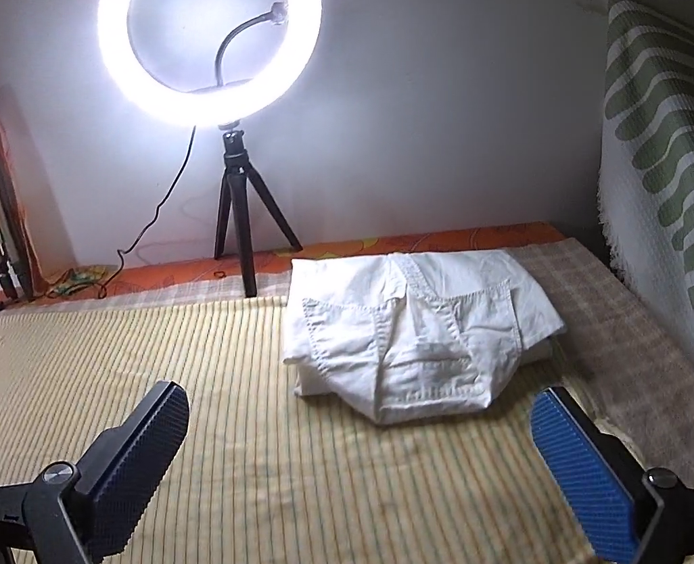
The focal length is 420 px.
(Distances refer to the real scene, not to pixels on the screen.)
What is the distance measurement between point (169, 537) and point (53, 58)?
59.0cm

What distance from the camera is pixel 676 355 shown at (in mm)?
346

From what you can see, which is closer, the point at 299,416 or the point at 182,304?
the point at 299,416

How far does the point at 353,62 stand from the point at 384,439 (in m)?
0.44

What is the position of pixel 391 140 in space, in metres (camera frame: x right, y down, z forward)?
(0.061, -0.193, 0.542)

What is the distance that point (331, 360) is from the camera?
35.5 centimetres

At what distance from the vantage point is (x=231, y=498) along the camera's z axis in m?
0.28

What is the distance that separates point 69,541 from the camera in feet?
0.15

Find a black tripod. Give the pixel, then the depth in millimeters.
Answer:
(236, 180), 492 millimeters

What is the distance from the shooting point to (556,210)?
0.61 metres

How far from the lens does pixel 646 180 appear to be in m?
0.44

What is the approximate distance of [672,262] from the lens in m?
0.42

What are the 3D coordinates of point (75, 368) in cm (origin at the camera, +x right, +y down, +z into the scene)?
(-32.2, 10.5, 41.0)

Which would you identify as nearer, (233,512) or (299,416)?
(233,512)

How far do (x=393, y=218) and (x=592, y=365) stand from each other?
35.5 centimetres

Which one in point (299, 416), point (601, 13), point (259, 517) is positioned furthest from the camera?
point (601, 13)

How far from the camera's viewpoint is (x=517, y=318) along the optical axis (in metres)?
0.37

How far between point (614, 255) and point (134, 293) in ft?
2.25
